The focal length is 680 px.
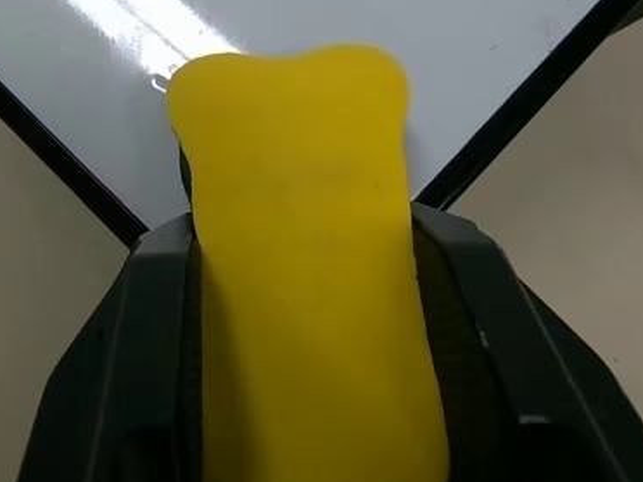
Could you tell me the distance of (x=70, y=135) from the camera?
0.339 ft

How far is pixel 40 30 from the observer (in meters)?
0.105

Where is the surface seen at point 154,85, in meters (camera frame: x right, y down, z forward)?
(-0.027, -0.025, 0.107)

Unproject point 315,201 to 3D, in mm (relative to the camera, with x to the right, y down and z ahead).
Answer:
(-1, -5, 90)

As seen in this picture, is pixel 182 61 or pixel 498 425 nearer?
pixel 498 425

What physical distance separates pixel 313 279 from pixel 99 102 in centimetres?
4.7

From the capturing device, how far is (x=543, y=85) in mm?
111

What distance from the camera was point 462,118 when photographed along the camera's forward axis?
11.0 cm

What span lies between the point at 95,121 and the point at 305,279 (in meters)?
0.045

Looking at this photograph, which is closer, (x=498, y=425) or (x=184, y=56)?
(x=498, y=425)

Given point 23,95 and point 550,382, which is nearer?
point 550,382

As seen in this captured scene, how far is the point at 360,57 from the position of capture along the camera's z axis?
0.322 feet

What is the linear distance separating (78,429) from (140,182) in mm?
51

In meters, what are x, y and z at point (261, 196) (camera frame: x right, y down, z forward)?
(-0.008, -0.006, 0.090)

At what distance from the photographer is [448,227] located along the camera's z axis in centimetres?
8.9

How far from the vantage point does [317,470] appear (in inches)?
3.18

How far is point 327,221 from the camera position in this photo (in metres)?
0.090

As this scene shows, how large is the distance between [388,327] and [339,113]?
0.030 meters

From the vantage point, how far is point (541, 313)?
75 mm

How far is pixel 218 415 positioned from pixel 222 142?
0.036 m

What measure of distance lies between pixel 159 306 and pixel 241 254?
0.017 meters
